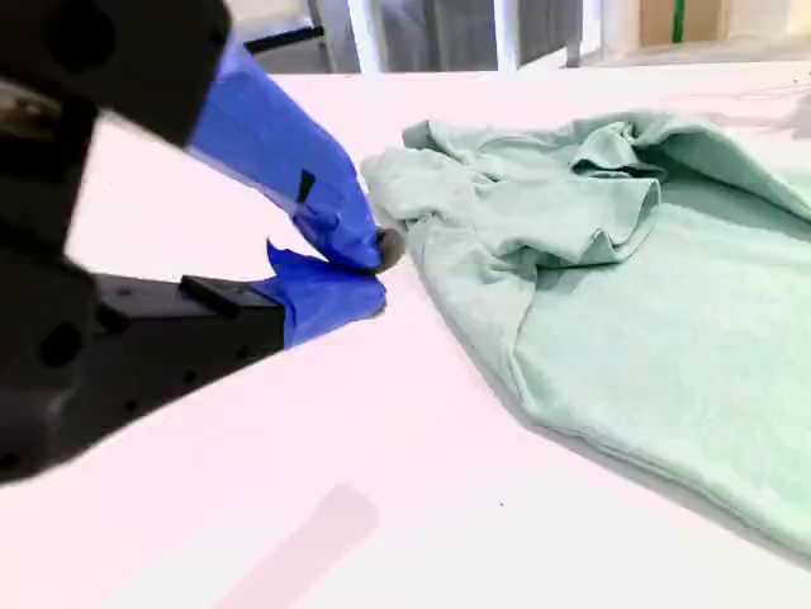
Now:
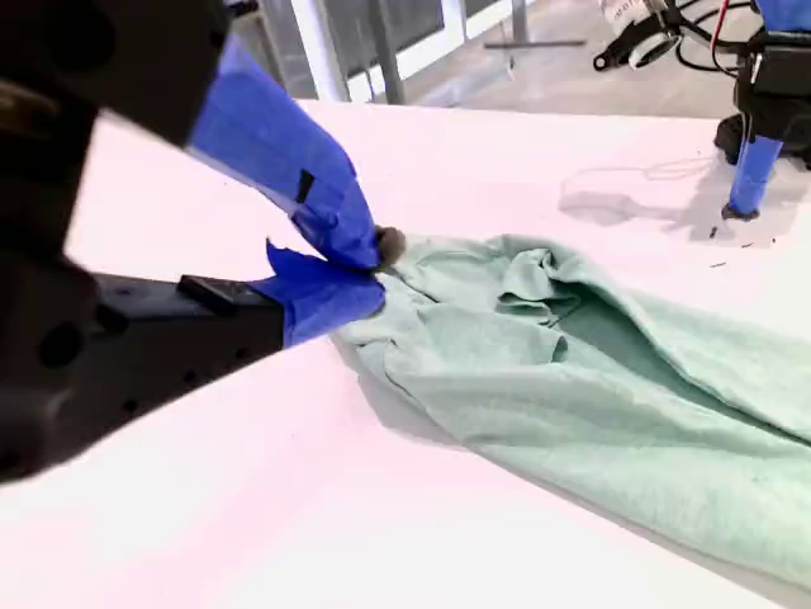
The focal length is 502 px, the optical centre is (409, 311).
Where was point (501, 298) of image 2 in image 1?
[574, 169]
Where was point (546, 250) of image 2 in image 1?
[627, 122]
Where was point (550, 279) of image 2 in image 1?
[633, 147]
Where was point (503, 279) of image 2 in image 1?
[575, 154]
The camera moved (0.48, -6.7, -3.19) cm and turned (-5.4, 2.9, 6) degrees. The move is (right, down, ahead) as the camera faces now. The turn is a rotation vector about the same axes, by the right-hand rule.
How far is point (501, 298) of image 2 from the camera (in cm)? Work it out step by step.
In image 1: (574, 169)
Lens distortion: small
Corrected for the turn = (574, 169) rotated by (5.4, -2.9, -6) degrees = (533, 103)
Disparity in y = 103 - 298 = -195 px
Pixels from centre = 103 - 311 = -208 px
Depth = (focal length * move down - pixels from centre * move ahead) / disparity = (502 * (-6.7) - (-208) * (-3.19)) / (-195) = (-3363.4 - 663.52) / (-195) = -4026.92 / (-195) = 20.7 cm
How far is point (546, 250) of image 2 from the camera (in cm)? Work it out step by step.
In image 1: (627, 122)
Lens distortion: small
Corrected for the turn = (627, 122) rotated by (5.4, -2.9, -6) degrees = (582, 49)
Disparity in y = 49 - 250 = -201 px
Pixels from centre = 49 - 311 = -262 px
Depth = (focal length * move down - pixels from centre * move ahead) / disparity = (502 * (-6.7) - (-262) * (-3.19)) / (-201) = (-3363.4 - 835.78) / (-201) = -4199.18 / (-201) = 20.9 cm
